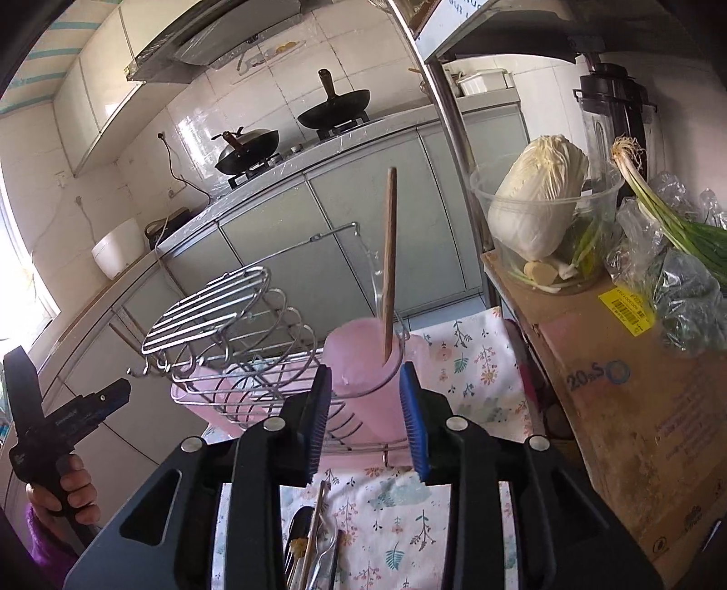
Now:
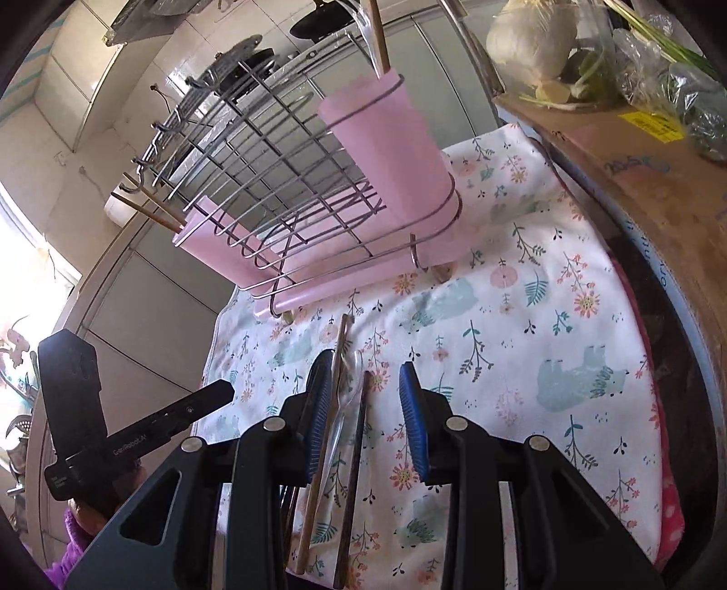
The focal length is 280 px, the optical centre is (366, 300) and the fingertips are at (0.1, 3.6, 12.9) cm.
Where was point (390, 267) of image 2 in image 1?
[364, 460]
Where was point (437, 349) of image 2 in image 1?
[395, 526]
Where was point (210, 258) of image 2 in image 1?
[203, 414]
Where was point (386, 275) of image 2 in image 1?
[360, 465]
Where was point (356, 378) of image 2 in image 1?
[331, 533]
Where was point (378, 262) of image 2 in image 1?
[355, 454]
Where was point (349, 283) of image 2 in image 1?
[329, 463]
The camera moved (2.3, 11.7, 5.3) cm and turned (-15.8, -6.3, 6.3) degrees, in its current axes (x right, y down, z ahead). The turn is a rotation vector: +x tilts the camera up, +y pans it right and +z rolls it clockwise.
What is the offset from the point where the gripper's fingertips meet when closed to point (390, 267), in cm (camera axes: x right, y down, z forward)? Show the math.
In image 1: (364, 460)
Lens distortion: too large to triangulate
Estimated depth: about 23.5 cm
Right of the camera = (x - centre x) * depth / focal length = (390 - 366) * 23.5 / 280 = 2.0 cm
Down from the camera = (y - centre y) * depth / focal length = (267 - 300) * 23.5 / 280 = -2.8 cm
Offset = (right, down, depth) - fingertips = (2.0, -2.8, 23.5) - (0.1, 3.6, 12.9) = (1.9, -6.4, 10.6) cm
Is that point where the fingertips would close? no
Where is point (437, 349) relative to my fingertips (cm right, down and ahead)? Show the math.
In image 1: (395, 526)
Lens distortion: too large to triangulate
Estimated depth: about 20.3 cm
Right of the camera: about 5.4 cm
Down from the camera: about 3.7 cm
Offset = (right, down, depth) - fingertips = (5.4, 3.7, 20.3) - (0.1, 3.6, 12.9) = (5.3, 0.1, 7.4) cm
Is that point where the fingertips would close? no
